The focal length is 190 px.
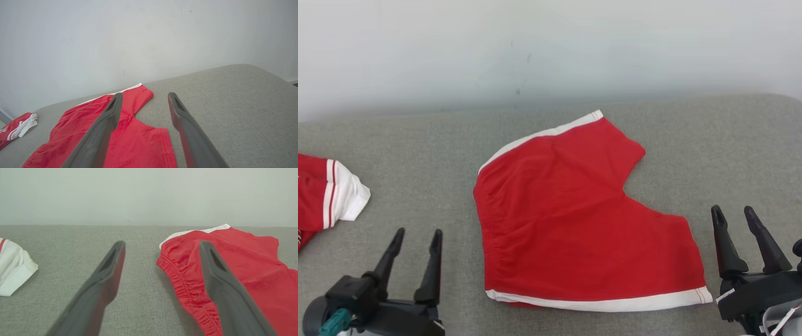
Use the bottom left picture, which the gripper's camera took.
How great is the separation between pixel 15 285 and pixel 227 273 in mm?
256

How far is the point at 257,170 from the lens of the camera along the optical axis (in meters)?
0.568

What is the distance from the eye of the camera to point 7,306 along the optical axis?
0.227m

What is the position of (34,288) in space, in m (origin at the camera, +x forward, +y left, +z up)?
(0.250, 0.144, -0.045)

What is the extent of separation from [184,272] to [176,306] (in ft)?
0.142

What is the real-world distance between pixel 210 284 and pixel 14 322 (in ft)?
0.731

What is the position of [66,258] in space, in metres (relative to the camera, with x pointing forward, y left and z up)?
(0.303, 0.129, -0.009)

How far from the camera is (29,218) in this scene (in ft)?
1.751

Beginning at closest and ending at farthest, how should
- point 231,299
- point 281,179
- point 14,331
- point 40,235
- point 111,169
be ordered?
point 231,299, point 14,331, point 40,235, point 111,169, point 281,179

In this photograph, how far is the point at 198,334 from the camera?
0.717ft

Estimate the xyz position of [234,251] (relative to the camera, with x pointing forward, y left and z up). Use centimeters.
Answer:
(34.4, -16.0, 0.1)

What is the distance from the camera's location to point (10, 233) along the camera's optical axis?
364 mm

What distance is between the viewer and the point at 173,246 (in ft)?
0.954

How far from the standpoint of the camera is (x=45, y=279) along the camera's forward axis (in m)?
0.263

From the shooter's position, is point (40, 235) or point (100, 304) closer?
point (100, 304)

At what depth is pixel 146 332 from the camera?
215mm

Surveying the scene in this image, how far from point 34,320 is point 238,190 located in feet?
2.092

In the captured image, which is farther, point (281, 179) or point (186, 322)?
point (281, 179)

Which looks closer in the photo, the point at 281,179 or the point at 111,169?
the point at 111,169

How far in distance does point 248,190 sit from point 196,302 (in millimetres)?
548

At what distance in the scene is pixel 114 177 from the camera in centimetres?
50.8

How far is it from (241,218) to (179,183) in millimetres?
289

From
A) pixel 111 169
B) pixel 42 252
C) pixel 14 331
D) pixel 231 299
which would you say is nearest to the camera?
pixel 231 299
